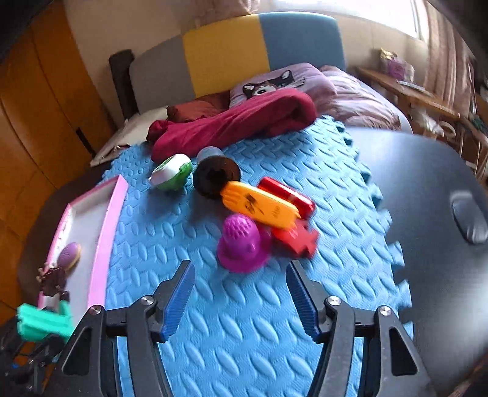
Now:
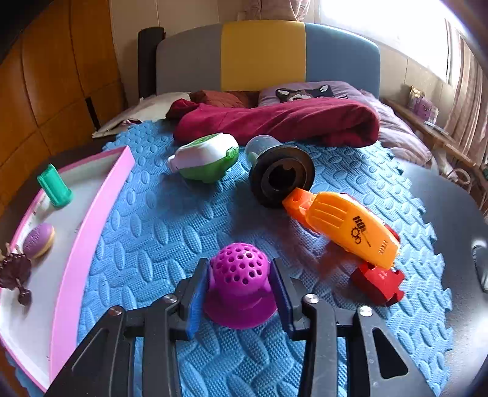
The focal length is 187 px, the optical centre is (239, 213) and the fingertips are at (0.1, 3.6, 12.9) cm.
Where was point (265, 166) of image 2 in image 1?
[201, 173]
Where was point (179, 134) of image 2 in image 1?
[155, 157]
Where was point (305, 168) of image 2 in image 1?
[230, 167]
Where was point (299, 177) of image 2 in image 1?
[228, 173]
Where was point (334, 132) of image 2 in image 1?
[270, 124]
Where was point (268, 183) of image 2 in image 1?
[206, 183]
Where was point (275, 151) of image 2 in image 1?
[204, 163]
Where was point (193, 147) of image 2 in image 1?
[159, 169]
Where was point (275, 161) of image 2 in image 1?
[206, 168]
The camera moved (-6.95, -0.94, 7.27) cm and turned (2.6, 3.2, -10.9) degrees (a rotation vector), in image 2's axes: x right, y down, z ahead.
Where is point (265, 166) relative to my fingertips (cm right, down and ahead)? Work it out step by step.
Match in image 1: (201, 173)
Lens distortion: small
With the camera's turn undone = (201, 173) rotated by (-2.6, -3.2, 10.9) degrees = (198, 174)
Shift in x = 198 - 265 = -67 px
Pixels from centre = 198 - 239 = -41 px
Depth = (focal length × move right - pixels from centre × move ahead) / shift = (187 × (-6.95) - (-41) × 7.27) / (-67) = (-1299.65 - (-298.07)) / (-67) = -1001.58 / (-67) = 14.9 cm
Right of the camera = (x - centre x) × depth / focal length = (265 - 239) × 14.9 / 187 = 2.1 cm
Down from the camera = (y - centre y) × depth / focal length = (166 - 213) × 14.9 / 187 = -3.7 cm
Offset = (right, down, depth) - fingertips = (2.1, -3.7, 14.9) - (0.1, 3.6, 12.9) = (2.0, -7.3, 2.0) cm
Between the fingers? no
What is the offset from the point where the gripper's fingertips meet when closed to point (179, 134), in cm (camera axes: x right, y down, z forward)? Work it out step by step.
Match in image 1: (155, 157)
Lens distortion: too large to triangulate
Depth by eye ≈ 24.1 cm
Right of the camera ≈ -8.6 cm
Down from the camera ≈ -11.2 cm
Offset = (right, down, depth) - fingertips = (-8.6, -11.2, 24.1) - (0.1, 3.6, 12.9) = (-8.7, -14.8, 11.2) cm
Between the fingers? no
